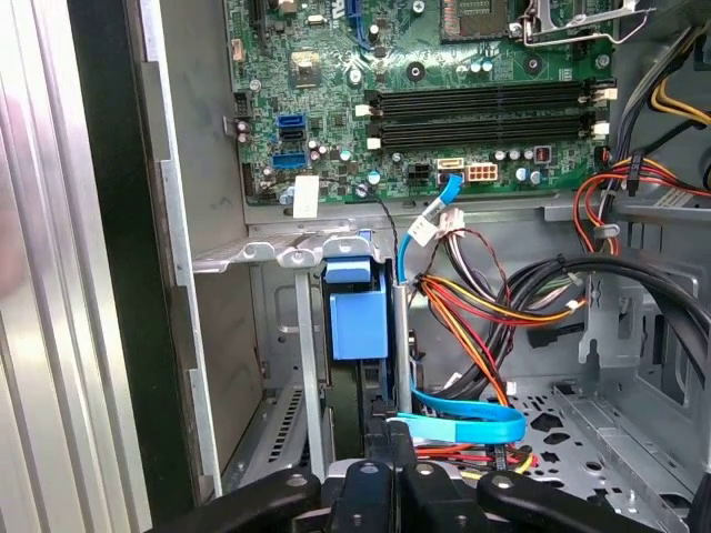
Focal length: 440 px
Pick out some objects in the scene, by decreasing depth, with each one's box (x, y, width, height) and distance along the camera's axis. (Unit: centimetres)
- white power connector: [437, 208, 28, 31]; 29.8 cm
- green motherboard: [227, 0, 385, 205]; 28.2 cm
- black memory slot: [380, 115, 205, 35]; 28.1 cm
- black memory slot: [367, 81, 218, 39]; 27.8 cm
- black cable bundle: [601, 27, 98, 193]; 26.1 cm
- red and yellow wire: [421, 274, 164, 52]; 25.6 cm
- red and yellow wire: [421, 285, 88, 121]; 25.5 cm
- red and yellow wire: [573, 158, 138, 96]; 25.3 cm
- black cable bundle: [435, 253, 276, 147]; 20.9 cm
- red and yellow wire: [415, 444, 123, 36]; 17.8 cm
- blue plastic drive bracket: [329, 266, 60, 94]; 16.9 cm
- blue plastic drive bracket: [324, 258, 47, 26]; 16.1 cm

